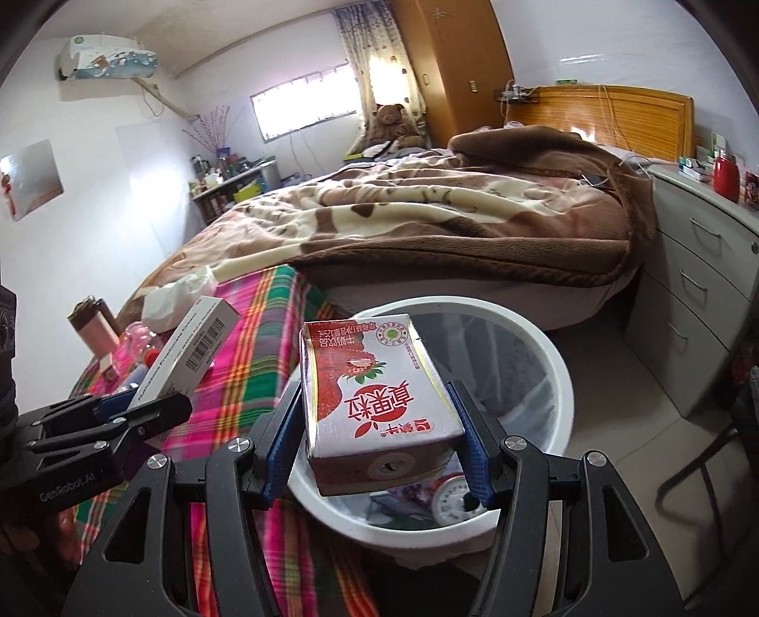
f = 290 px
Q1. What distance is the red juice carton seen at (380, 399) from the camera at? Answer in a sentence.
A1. It's 9.9 centimeters away.

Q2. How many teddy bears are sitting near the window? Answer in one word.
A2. One

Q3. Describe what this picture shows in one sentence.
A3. A black gripper holds a red and white drink carton over a lined white bin in a bedroom, with a bed covered by a brown and cream blanket behind it.

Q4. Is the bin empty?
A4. No, there is some rubbish in it.

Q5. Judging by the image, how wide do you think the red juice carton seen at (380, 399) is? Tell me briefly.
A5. roughly 5.0 centimeters

